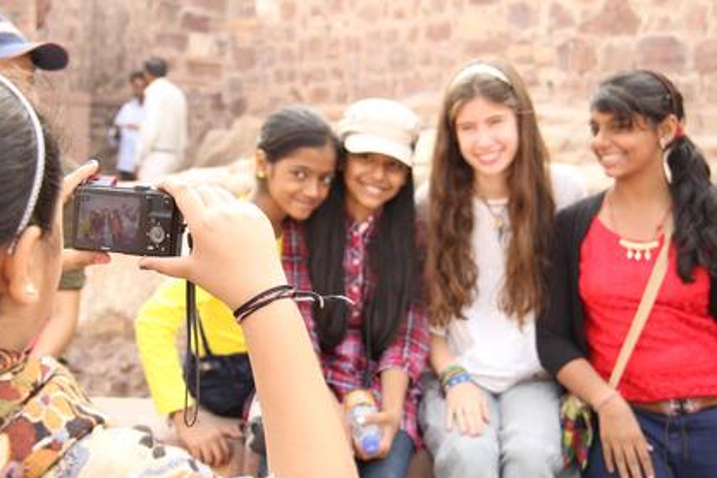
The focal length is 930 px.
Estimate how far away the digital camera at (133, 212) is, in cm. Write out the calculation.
Edges: (71, 212), (185, 225)
Actual span ≈ 17.9 cm
Apparent span = sqrt((185 - 71)^2 + (225 - 212)^2) = 115 px
Distance from the camera = focal length * actual span / apparent span = 930 * 17.9 / 115 = 144.8 cm
